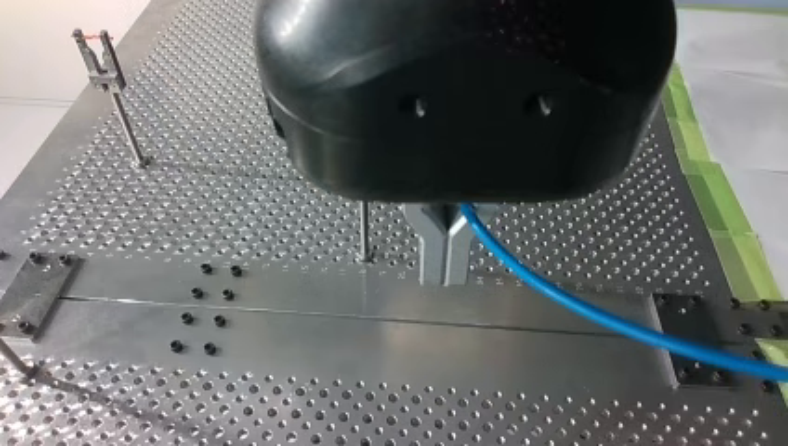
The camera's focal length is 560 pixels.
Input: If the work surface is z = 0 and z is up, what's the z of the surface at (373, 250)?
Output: 0.0cm.
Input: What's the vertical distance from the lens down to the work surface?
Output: 45.5cm.
